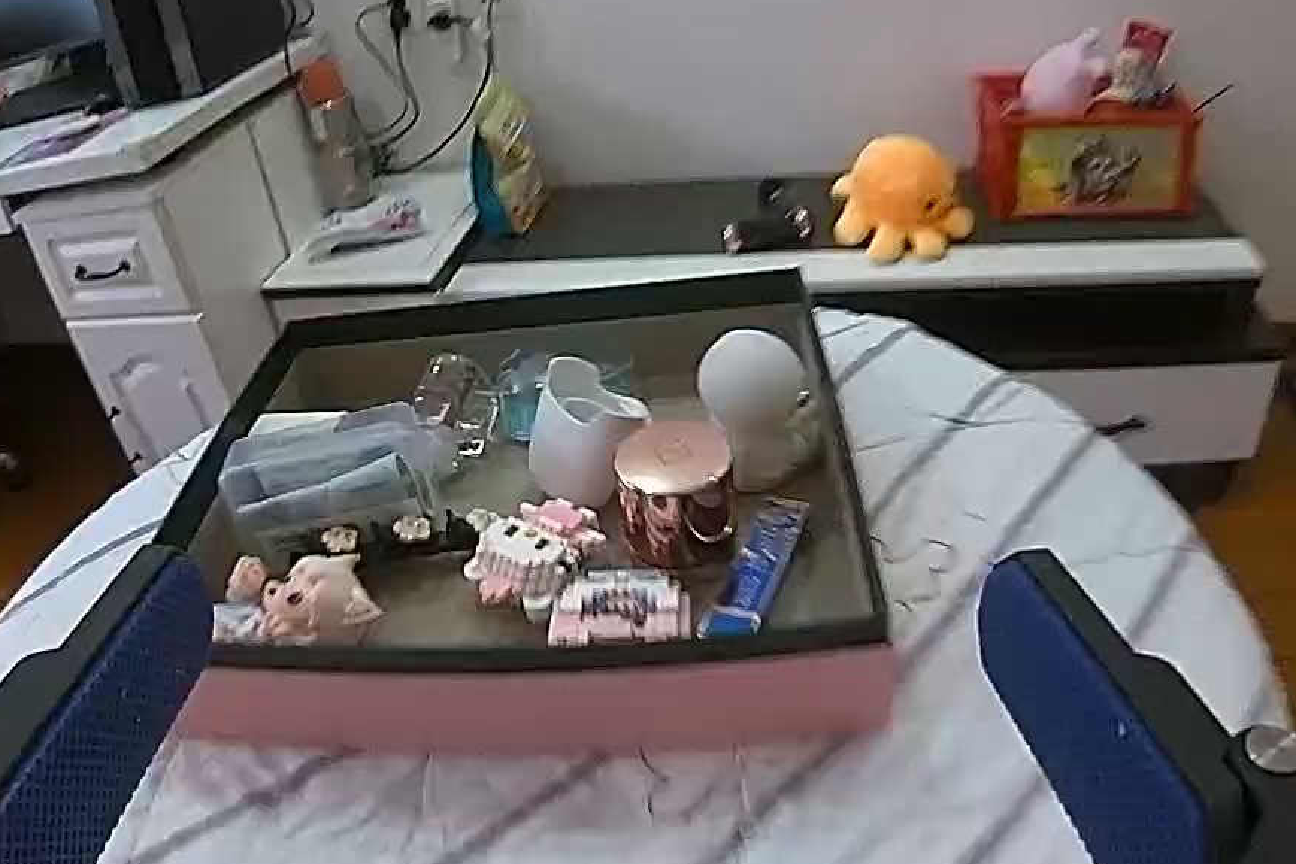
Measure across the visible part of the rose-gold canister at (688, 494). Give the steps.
Real span: about 4.3 cm
Opposite edges: (618, 498), (732, 493)
Span in pixels = sqrt((732 - 618)^2 + (498 - 493)^2) = 114 px
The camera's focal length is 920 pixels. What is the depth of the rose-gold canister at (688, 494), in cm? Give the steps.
Depth = focal length * real span / span in pixels = 920 * 4.3 / 114 = 34.7 cm
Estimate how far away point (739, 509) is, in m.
0.383
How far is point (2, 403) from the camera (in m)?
2.028
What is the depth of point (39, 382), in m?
2.097
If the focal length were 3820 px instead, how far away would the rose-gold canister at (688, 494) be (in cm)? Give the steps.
Depth = focal length * real span / span in pixels = 3820 * 4.3 / 114 = 144.1 cm
